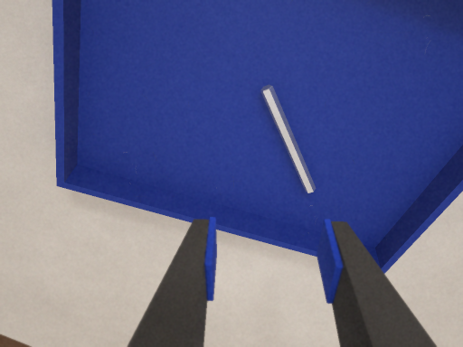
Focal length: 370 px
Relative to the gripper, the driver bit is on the right.
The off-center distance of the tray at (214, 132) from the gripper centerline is 2 cm to the left.
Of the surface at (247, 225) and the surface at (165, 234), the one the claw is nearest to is the surface at (247, 225).
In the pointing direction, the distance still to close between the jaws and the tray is 8 cm.
